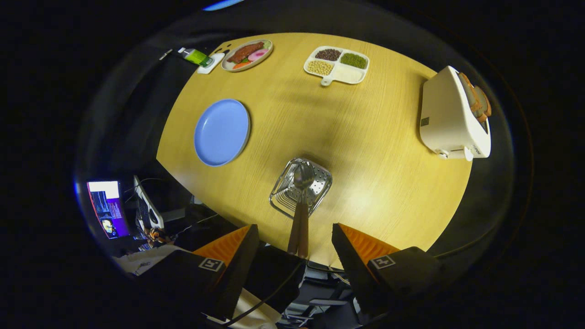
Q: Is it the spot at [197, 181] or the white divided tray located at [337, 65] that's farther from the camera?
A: spot at [197, 181]
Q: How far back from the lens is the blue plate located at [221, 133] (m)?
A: 0.378
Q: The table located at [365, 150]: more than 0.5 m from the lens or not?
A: No.
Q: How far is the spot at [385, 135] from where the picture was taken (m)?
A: 0.281
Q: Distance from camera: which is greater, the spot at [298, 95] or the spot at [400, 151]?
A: spot at [298, 95]
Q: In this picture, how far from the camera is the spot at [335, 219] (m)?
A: 0.312
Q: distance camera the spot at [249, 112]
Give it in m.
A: 0.361
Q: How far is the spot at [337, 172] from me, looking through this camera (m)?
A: 0.310
